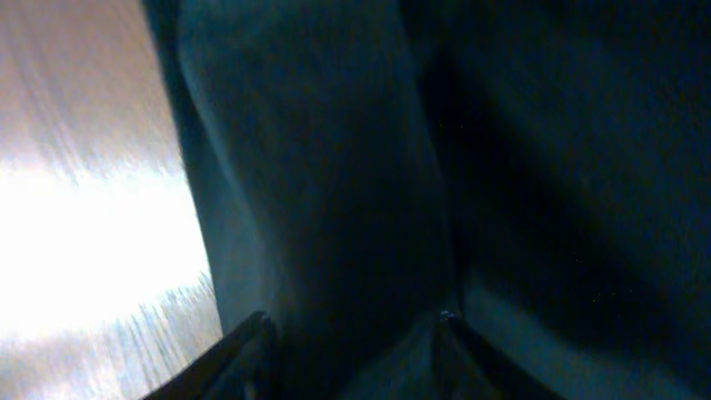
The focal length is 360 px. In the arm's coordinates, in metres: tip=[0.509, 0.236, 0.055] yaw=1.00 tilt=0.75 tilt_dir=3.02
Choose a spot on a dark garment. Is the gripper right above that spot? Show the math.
Dark garment: pixel (418, 103)
Spot straight below the gripper: (407, 314)
Error right in the picture ≈ 0.009 m
Error up in the picture ≈ 0.092 m
Picture right, in the arm's axes = (cos(yaw), sin(yaw)) = (cos(1.00), sin(1.00)) = (0.540, 0.841)
Picture up, in the arm's axes = (-sin(yaw), cos(yaw)) = (-0.841, 0.540)
Move = error right · picture right + error up · picture up = 0.009 · (0.540, 0.841) + 0.092 · (-0.841, 0.540) = (-0.073, 0.057) m
Goal = tip + move = (0.509, 0.236) + (-0.073, 0.057) = (0.436, 0.293) m
Length of the move = √((-0.073)² + 0.057²) = 0.093 m
Lined up (within 0.02 m)? 0.093 ≥ 0.02, so no
